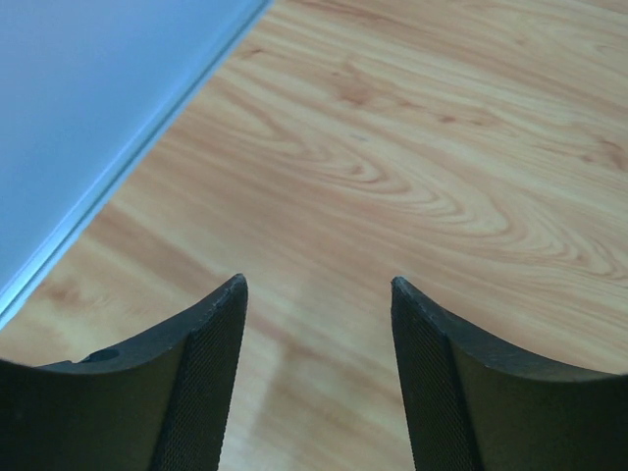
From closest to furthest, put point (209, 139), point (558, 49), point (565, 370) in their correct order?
point (565, 370) < point (209, 139) < point (558, 49)

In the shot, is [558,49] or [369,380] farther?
[558,49]

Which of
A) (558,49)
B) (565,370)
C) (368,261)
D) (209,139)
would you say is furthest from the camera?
(558,49)

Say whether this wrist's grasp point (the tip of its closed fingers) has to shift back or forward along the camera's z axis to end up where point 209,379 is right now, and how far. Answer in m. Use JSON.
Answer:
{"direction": "back", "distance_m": 0.044}

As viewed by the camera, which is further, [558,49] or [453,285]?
[558,49]

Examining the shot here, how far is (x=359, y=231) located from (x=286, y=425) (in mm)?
119

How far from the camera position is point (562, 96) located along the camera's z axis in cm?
27.7

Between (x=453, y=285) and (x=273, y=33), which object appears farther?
(x=273, y=33)

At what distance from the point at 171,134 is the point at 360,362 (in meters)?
0.205

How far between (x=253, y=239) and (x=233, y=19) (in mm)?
213

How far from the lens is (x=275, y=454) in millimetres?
196

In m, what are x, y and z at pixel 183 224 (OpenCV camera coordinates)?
(-0.089, -0.009, 0.248)

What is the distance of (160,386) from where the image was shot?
73 millimetres

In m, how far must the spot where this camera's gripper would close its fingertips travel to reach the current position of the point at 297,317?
0.079

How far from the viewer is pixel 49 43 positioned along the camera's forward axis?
8.99 inches

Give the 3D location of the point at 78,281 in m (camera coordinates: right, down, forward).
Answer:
(-0.151, 0.027, 0.236)

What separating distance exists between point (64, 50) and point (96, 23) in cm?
2.9

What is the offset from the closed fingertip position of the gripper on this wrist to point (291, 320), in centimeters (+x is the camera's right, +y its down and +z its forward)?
(-1.6, 2.7, 7.3)

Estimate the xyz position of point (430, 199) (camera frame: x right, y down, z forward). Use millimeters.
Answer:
(71, -25, 249)

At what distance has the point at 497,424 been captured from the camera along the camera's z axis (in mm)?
63

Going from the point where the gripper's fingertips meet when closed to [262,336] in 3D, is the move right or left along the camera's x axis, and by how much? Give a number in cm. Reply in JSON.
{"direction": "left", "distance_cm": 3.2}

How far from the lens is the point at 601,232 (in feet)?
0.775

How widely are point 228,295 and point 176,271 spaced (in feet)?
0.412

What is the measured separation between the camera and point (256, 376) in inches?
8.32

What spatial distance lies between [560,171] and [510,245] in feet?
0.225

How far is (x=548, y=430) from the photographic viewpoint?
52 mm

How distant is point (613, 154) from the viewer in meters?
0.257
